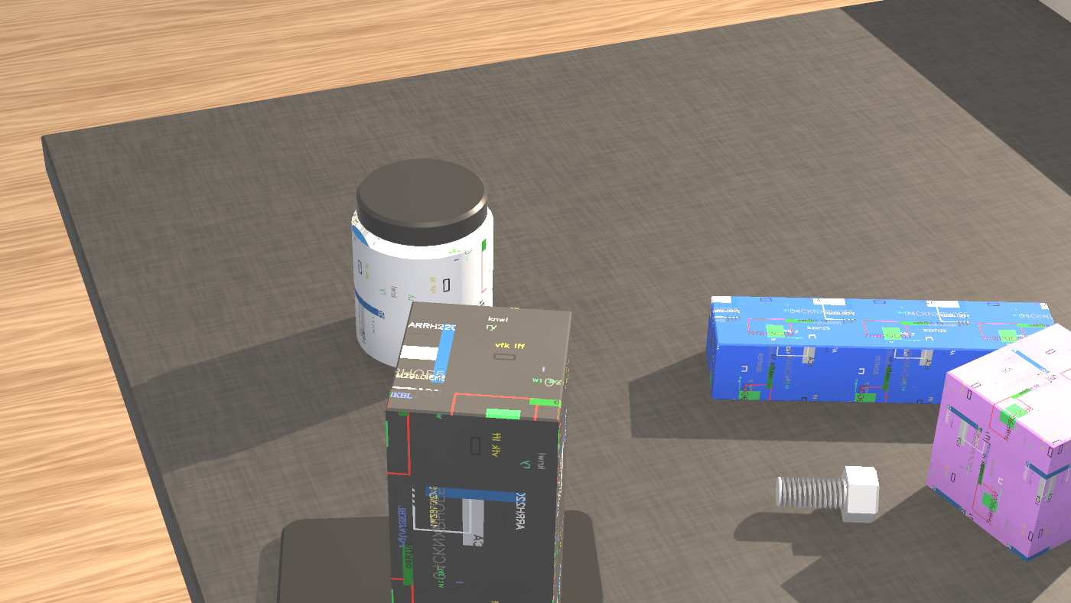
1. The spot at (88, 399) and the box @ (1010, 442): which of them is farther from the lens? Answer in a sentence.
For the spot at (88, 399) versus the box @ (1010, 442), the deeper object is the spot at (88, 399).
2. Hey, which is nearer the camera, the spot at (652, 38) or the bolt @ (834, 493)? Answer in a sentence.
From the camera's viewpoint, the closer of the spot at (652, 38) and the bolt @ (834, 493) is the bolt @ (834, 493).
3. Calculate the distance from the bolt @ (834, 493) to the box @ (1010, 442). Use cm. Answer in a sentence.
Measured in 3D, the distance from the bolt @ (834, 493) to the box @ (1010, 442) is 9.1 centimeters.
